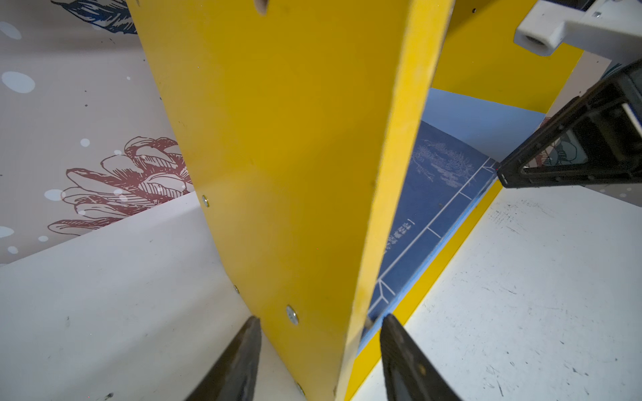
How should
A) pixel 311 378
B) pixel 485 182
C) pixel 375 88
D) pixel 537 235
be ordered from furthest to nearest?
pixel 537 235, pixel 485 182, pixel 311 378, pixel 375 88

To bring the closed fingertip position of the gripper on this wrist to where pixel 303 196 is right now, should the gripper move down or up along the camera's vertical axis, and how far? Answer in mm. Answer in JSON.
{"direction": "up", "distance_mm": 50}

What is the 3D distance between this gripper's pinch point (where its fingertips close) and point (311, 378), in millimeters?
89

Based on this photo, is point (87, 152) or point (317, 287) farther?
point (87, 152)

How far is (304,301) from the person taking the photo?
0.104m

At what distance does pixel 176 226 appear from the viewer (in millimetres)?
371

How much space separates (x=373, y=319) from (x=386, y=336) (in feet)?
0.052

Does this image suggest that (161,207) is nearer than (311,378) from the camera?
No

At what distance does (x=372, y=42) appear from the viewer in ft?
0.114

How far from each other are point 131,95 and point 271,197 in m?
0.397

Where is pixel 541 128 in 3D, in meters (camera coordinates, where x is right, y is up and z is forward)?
(0.162, 0.046, 0.165)

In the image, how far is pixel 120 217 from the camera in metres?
0.393

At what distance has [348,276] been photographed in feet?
0.215

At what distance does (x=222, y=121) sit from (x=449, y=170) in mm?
169

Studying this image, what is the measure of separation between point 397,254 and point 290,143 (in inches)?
3.62

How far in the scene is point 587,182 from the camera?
0.150 m

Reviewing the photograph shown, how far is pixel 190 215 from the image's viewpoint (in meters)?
0.392

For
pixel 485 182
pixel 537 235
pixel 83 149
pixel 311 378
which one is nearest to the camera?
pixel 311 378

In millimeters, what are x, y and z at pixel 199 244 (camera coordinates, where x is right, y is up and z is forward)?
(-183, -69, 344)

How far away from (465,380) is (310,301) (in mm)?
230

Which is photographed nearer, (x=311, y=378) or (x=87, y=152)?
(x=311, y=378)

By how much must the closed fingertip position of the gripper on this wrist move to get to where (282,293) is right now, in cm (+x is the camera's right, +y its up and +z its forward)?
(-2.0, -0.1, 3.2)

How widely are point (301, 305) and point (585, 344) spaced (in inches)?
13.63

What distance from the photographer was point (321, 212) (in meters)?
0.063

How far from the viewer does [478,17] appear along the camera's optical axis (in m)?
0.389

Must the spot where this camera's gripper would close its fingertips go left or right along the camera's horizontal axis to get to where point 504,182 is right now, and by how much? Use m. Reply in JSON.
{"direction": "right", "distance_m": 0.151}

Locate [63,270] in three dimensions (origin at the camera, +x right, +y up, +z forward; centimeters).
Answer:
(-34.9, -9.6, 30.7)
